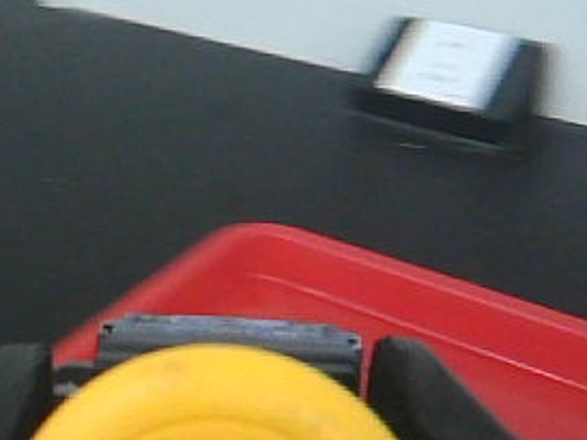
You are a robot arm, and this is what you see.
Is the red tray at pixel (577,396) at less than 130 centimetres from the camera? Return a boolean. True
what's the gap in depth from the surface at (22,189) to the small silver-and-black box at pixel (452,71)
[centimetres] Roughly 13.3 centimetres.
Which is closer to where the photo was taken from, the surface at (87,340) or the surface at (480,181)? The surface at (87,340).
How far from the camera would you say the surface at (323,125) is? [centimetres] Roughly 95.3 centimetres.
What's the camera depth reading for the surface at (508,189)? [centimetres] Roughly 85.5 centimetres.
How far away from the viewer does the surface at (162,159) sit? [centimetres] Roughly 87.8 centimetres.
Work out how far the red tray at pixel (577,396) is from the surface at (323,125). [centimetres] Roughly 40.1 centimetres.
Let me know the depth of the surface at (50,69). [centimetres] Roughly 105.5 centimetres.
